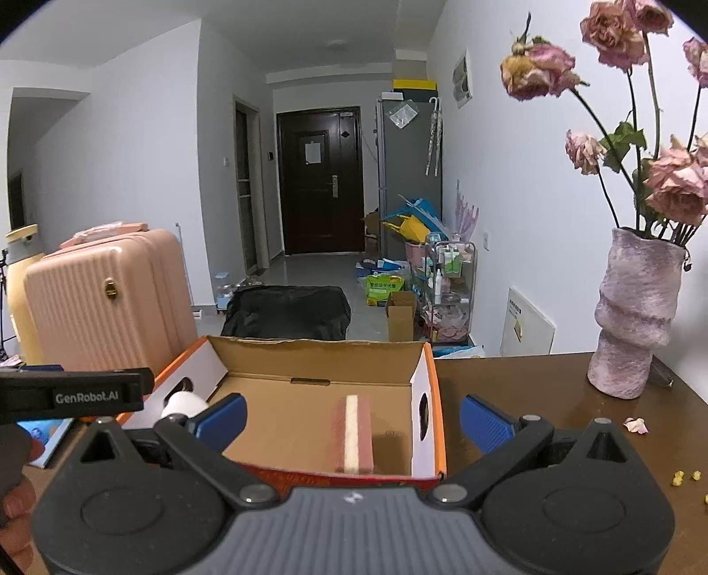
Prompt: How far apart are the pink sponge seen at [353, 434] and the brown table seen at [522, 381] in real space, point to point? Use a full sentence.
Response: distance from the pink sponge seen at [353, 434] to the brown table seen at [522, 381] is roughly 0.31 m

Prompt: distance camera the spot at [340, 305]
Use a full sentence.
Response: The spot at [340, 305] appears at a camera distance of 1.18 m.

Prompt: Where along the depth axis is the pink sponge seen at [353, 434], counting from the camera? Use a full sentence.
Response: Looking through the camera, the pink sponge seen at [353, 434] is about 0.27 m away.

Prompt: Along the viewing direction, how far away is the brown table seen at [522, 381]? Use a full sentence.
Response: The brown table seen at [522, 381] is at a depth of 0.45 m.

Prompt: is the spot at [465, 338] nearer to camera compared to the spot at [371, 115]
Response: Yes

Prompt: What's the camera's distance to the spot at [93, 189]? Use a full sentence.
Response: The spot at [93, 189] is at a depth of 2.24 m.

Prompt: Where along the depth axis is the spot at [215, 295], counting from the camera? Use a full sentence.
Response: The spot at [215, 295] is at a depth of 2.74 m.

